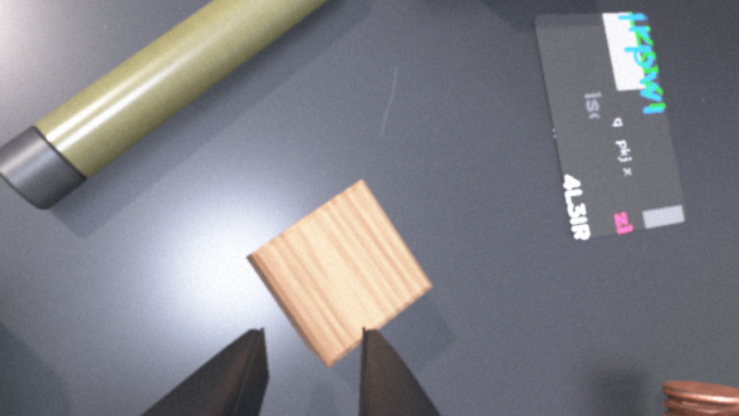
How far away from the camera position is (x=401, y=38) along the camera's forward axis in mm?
180

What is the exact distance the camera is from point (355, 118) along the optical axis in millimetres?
172

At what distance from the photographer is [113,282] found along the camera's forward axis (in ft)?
0.481

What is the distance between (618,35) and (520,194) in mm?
80

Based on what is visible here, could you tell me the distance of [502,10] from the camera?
0.631 feet

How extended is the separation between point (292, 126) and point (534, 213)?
91 mm

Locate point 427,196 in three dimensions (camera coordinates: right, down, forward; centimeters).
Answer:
(2.0, -0.4, 17.6)

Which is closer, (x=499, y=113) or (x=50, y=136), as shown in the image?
(x=50, y=136)

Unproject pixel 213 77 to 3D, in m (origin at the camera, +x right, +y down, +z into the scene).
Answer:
(-0.044, -0.037, 0.148)

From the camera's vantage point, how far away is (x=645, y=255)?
19.8 centimetres

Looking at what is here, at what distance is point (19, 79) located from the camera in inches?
5.75

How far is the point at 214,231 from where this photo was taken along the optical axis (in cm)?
15.5

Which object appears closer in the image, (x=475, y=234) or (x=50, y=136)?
(x=50, y=136)

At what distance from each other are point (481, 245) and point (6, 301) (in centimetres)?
14.1

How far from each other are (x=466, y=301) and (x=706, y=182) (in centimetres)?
11.8

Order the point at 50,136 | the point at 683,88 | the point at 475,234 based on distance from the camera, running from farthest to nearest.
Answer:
the point at 683,88
the point at 475,234
the point at 50,136

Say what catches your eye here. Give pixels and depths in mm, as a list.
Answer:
- card [608,122]: 199 mm
- marker [150,89]: 138 mm
- cube [339,273]: 130 mm

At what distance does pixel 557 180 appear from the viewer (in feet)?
0.625
